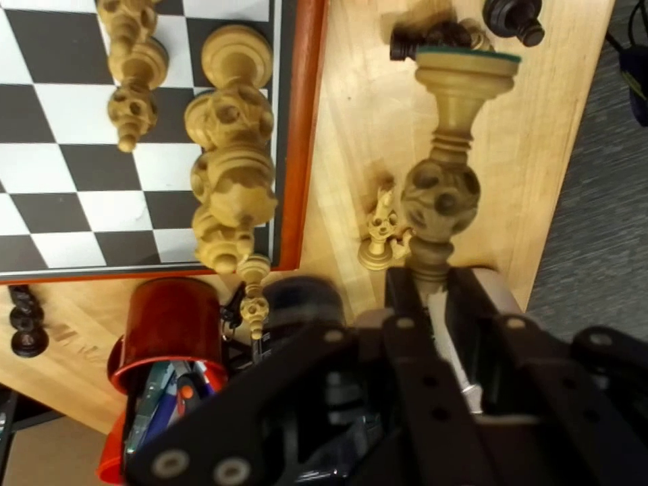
The surface at <560, 314> or the surface at <306, 38>, which one's closer?
The surface at <306, 38>, I think.
Work out how far the surface at <304, 30> is from the camera's viewpoint.
I'd estimate 10.0 inches.
Less than 20 inches from the camera: is that where the surface at <34, 464> is?
No.
What is the direct line distance between the surface at <520, 273> and the surface at <493, 329>?
Around 17.1 inches, point to point.
depth from camera for the surface at <520, 273>
Close to 20.6 inches.
Give me the depth of the surface at <350, 345>.
Somewhere near 4.5 inches.
Estimate the camera's range to the surface at <493, 329>.
The surface at <493, 329> sits about 4.8 inches away.
